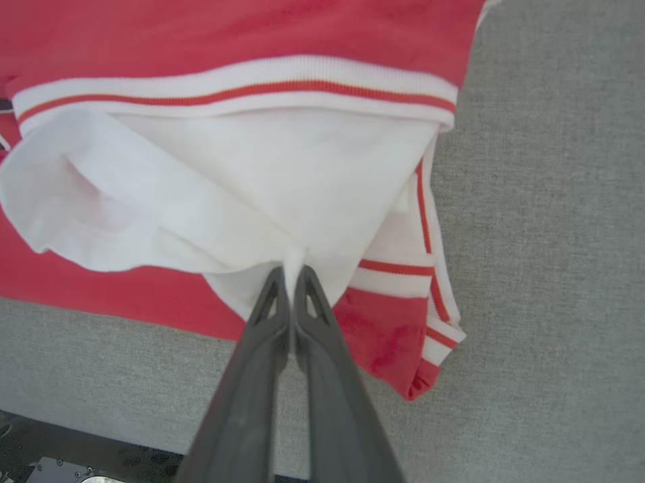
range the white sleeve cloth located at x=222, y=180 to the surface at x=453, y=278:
10 cm
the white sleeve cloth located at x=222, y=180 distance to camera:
13 cm
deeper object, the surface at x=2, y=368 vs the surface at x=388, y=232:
the surface at x=2, y=368
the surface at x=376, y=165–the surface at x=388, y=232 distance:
3 cm
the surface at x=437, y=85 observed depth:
12 cm
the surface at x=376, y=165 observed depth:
12 cm
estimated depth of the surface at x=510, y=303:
14 cm
